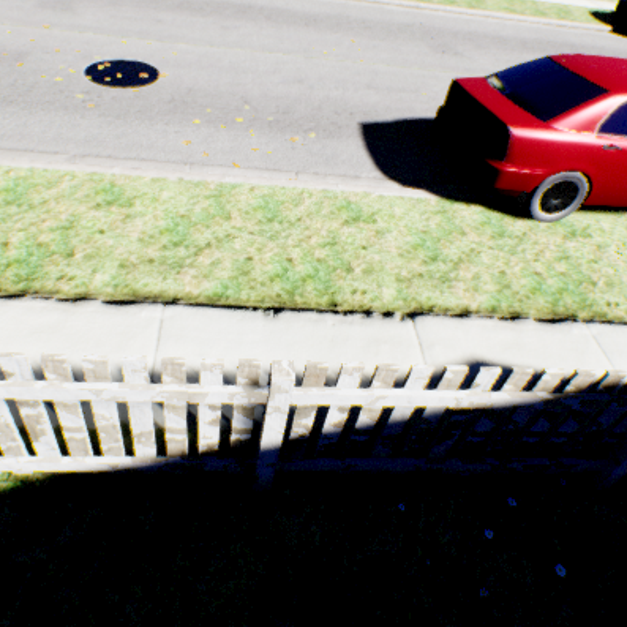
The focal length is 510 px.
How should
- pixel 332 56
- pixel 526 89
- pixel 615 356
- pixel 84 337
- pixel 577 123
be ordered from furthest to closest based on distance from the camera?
pixel 332 56 → pixel 526 89 → pixel 577 123 → pixel 615 356 → pixel 84 337

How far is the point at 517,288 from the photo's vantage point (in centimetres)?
528

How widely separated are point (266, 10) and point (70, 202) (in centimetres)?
812

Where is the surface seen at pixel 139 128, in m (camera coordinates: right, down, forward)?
(-2.35, -2.50, 6.46)

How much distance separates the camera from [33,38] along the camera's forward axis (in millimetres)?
7856

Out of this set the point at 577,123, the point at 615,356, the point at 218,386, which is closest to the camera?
the point at 218,386

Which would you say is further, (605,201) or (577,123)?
(605,201)

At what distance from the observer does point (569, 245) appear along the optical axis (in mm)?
5943

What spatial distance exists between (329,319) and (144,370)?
7.25 feet

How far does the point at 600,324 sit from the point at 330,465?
327cm

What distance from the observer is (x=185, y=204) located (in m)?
5.36

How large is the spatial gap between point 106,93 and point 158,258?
3.81 m

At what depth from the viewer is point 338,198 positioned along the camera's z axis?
19.3 ft

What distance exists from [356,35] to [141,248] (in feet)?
26.6

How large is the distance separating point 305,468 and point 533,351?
8.10 ft

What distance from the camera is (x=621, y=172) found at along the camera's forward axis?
5819 millimetres

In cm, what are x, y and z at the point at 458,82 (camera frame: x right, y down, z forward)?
(186, -295, 619)

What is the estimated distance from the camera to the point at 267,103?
7.50m

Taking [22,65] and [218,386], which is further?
[22,65]

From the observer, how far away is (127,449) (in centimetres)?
352

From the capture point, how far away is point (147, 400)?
109 inches

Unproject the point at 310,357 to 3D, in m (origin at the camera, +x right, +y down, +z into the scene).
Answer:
(-0.03, 0.35, 4.28)
